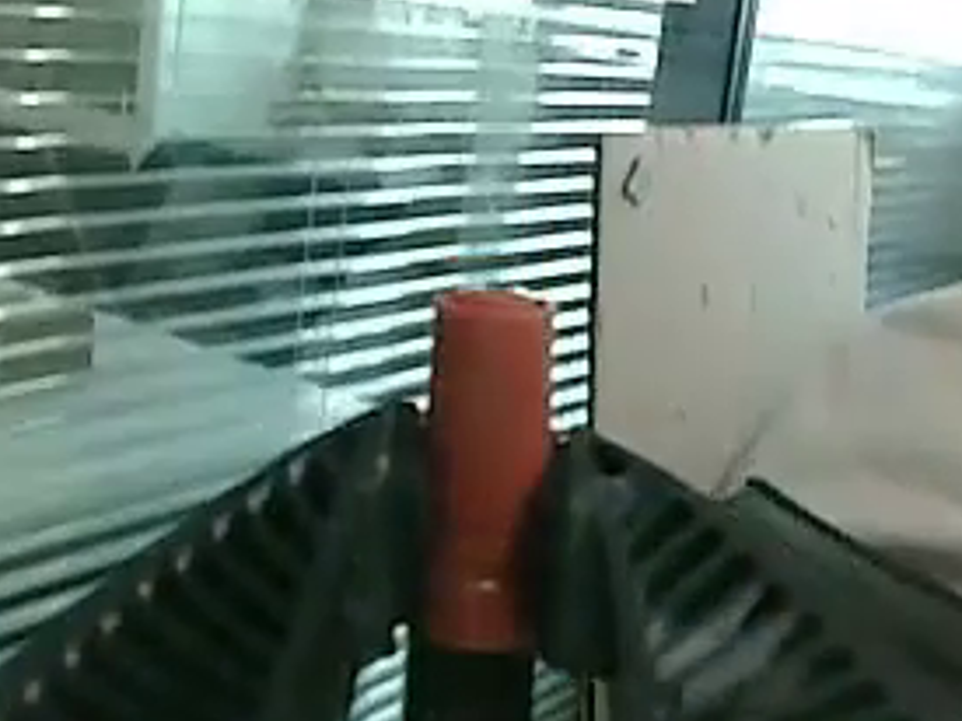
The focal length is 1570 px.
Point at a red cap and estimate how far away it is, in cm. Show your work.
Pixel: (484, 456)
Edges: (486, 653), (494, 292)
Size in pixels = sqrt((494 - 486)^2 + (653 - 292)^2) = 361 px
Real size ≈ 3.0 cm
Depth = focal length * real size / size in pixels = 1570 * 3.0 / 361 = 13.0 cm
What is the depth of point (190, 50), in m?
0.87
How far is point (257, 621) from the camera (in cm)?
10.6
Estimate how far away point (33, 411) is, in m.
0.82
